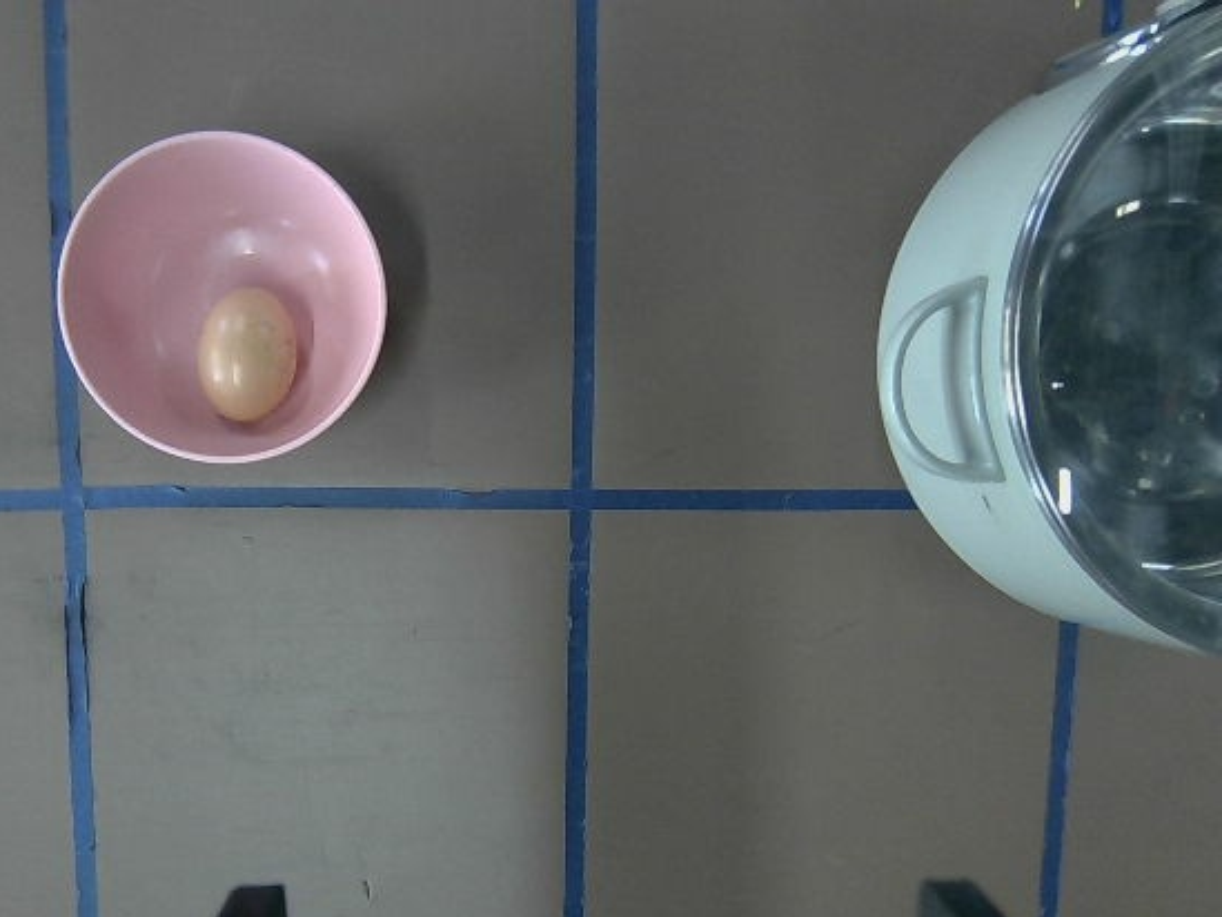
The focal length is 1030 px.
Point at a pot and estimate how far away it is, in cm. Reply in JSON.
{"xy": [978, 492], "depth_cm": 37.4}
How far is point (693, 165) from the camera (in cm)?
47.5
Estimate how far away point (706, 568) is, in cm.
49.6
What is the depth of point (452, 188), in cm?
47.4
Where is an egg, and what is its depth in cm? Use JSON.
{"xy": [245, 355], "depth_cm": 44.3}
